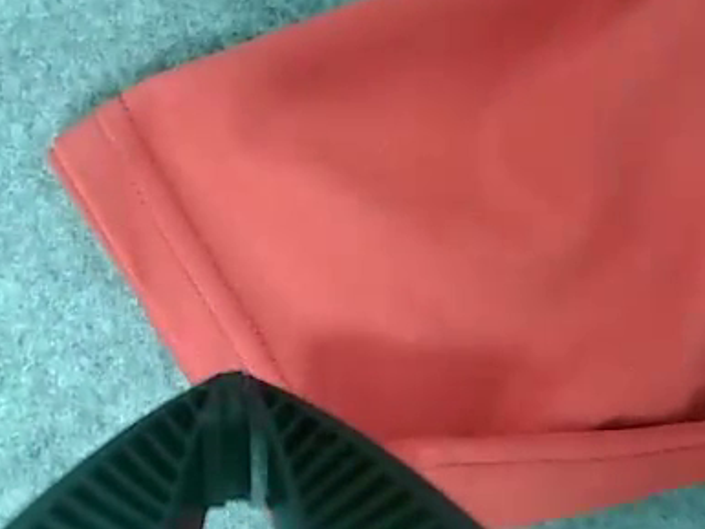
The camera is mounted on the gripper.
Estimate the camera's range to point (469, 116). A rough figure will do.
18 centimetres
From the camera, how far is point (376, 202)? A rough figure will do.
19 centimetres
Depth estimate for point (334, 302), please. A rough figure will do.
19 centimetres
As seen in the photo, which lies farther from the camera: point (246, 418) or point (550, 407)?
Point (550, 407)
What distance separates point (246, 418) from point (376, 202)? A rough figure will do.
8 centimetres
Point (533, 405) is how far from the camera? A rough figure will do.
20 centimetres
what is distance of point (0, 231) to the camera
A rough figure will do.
19 centimetres
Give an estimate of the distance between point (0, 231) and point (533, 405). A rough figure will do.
13 centimetres
